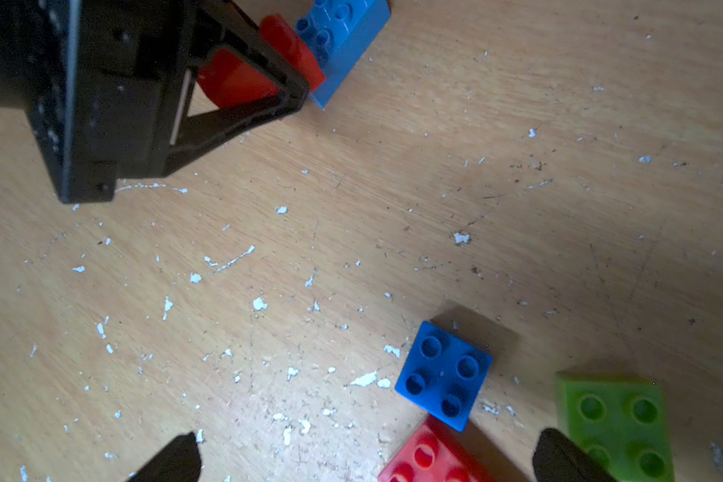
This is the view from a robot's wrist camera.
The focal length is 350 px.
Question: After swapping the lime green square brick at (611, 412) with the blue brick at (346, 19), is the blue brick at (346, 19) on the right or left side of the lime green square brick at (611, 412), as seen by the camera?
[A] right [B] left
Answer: A

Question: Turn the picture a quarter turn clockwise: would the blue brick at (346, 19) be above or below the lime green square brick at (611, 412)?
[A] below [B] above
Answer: B

